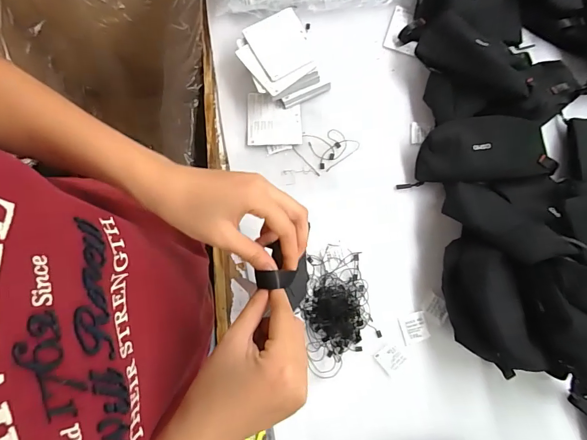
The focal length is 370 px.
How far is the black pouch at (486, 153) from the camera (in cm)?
58.3
